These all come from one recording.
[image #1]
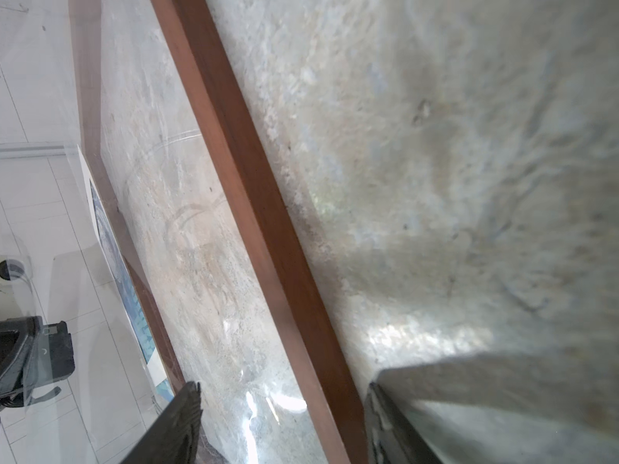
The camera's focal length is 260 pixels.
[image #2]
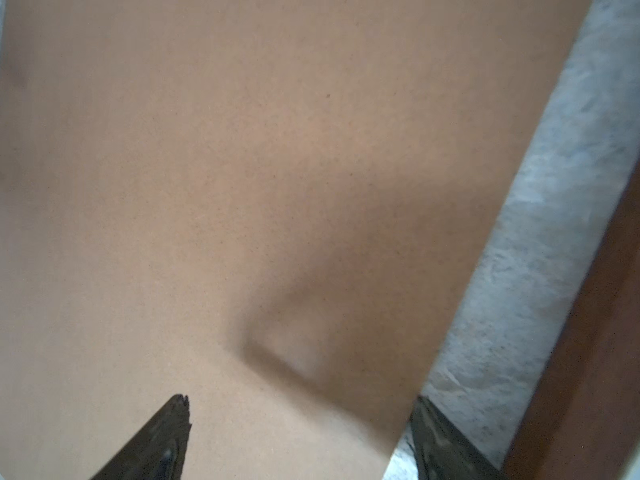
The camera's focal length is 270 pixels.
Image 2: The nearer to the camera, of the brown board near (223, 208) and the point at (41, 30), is the brown board near (223, 208).
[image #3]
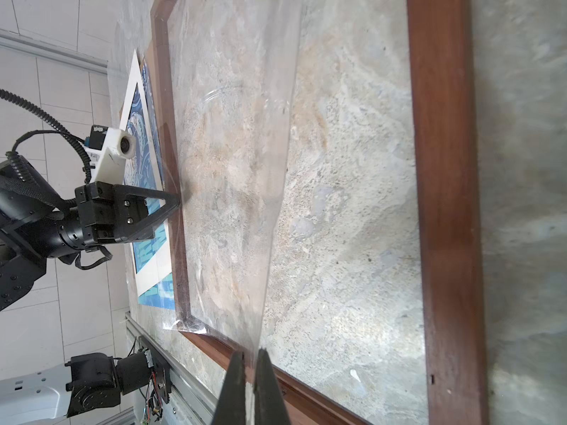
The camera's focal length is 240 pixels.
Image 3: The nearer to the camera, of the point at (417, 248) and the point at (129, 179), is the point at (417, 248).
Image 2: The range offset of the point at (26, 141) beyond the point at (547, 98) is 3 inches.
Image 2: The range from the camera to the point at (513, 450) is 3 inches.
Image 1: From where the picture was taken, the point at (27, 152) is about 26 inches away.
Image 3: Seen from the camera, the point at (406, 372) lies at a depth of 5 inches.
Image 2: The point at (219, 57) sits 5 inches from the camera.
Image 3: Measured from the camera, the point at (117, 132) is 12 inches away.
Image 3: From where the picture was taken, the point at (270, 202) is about 8 inches away.
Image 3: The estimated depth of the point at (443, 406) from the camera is 4 inches.
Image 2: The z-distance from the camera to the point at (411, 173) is 4 inches.
